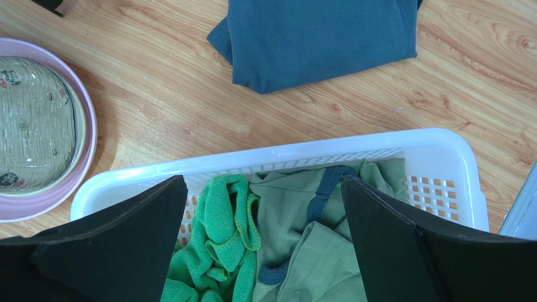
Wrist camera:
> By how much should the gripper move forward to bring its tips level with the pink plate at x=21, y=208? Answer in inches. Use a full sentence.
The approach-axis offset between the TCP and the pink plate at x=21, y=208 is 2.3 inches.
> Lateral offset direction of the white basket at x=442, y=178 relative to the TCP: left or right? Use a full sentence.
The white basket at x=442, y=178 is positioned to the gripper's right.
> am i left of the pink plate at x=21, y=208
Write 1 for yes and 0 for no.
0
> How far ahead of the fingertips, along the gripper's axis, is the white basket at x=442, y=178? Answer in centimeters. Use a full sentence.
Depth-wise, along the approach, the white basket at x=442, y=178 lies in front of the fingers by 5.9 centimeters.
